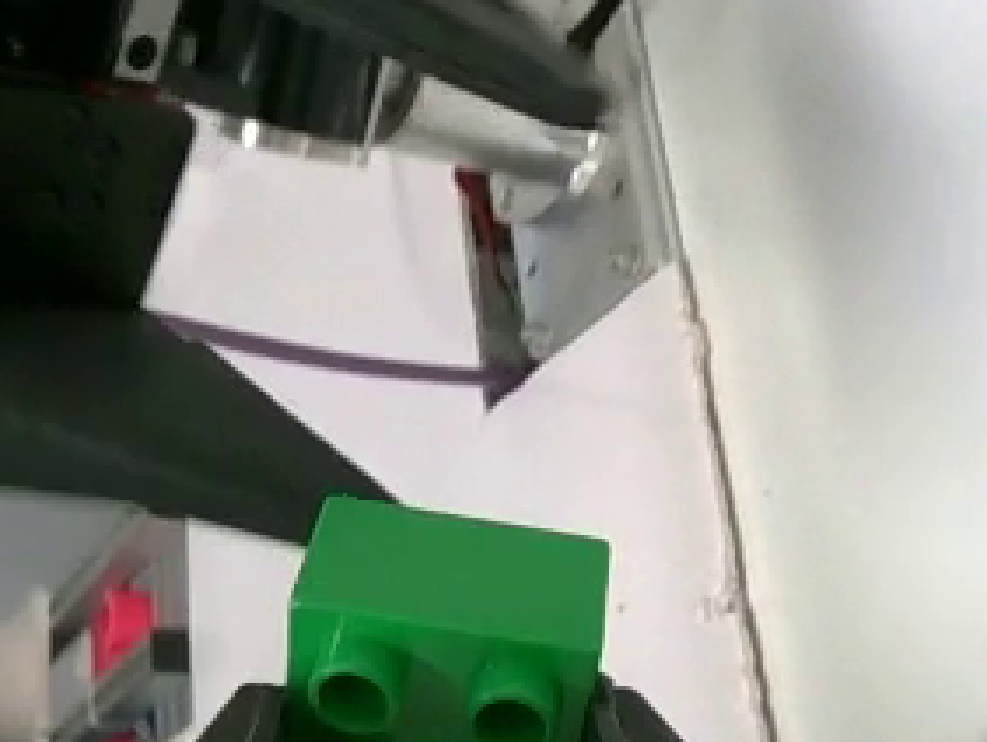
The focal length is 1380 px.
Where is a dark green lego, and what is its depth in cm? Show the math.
Location: (446, 642)
Edges: (290, 659), (586, 708)
Size in the image = sqrt((586 - 290)^2 + (708 - 659)^2) = 300 px
Physical size: about 3.0 cm
Depth = focal length * physical size / size in the image = 1380 * 3.0 / 300 = 13.8 cm
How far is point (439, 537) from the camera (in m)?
0.146
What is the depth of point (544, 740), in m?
0.136
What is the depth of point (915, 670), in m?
0.380
